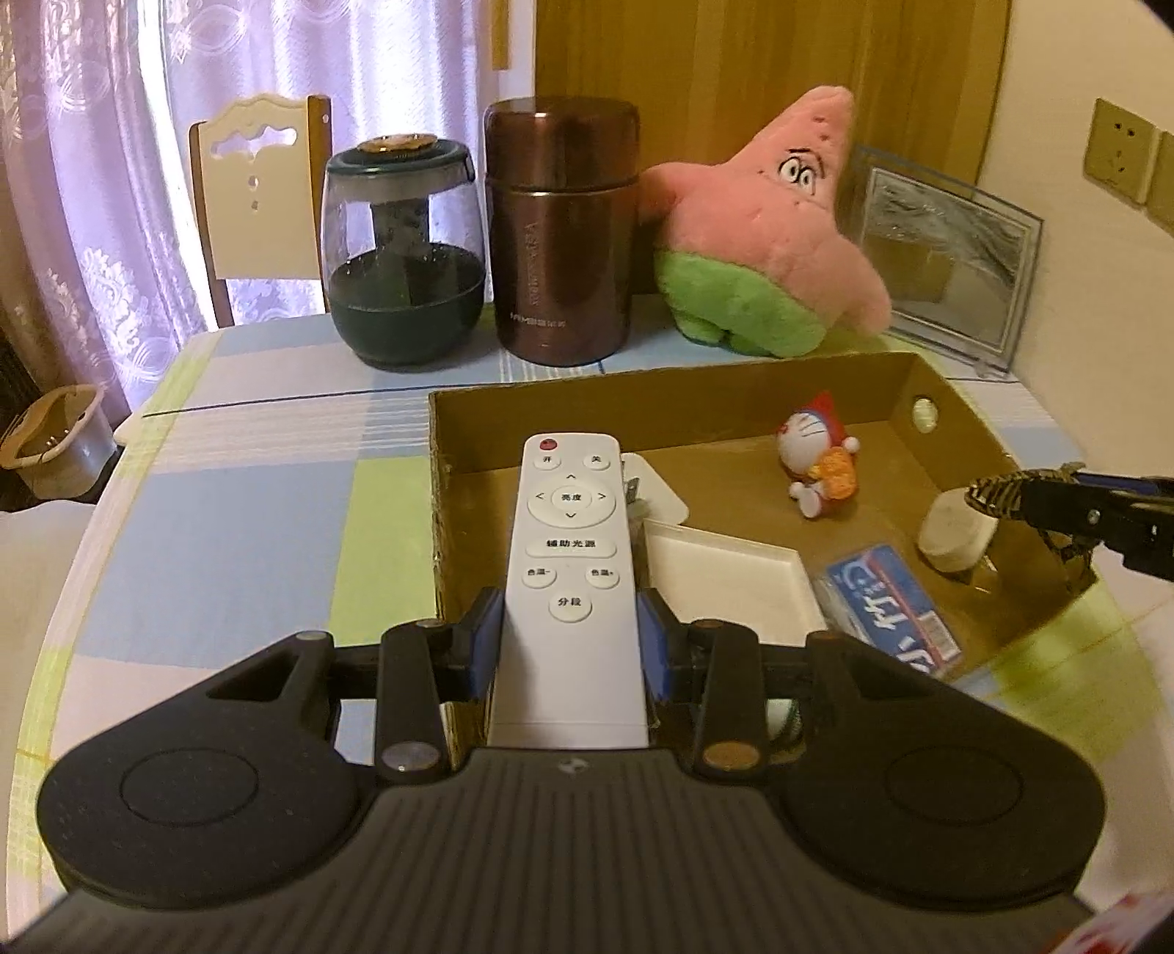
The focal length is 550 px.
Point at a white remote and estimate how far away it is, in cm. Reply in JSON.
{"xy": [569, 687], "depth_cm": 13.1}
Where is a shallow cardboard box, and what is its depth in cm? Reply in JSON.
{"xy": [703, 425], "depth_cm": 33.7}
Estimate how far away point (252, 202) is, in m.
0.861
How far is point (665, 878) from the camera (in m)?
0.042
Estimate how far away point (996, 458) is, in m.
0.270
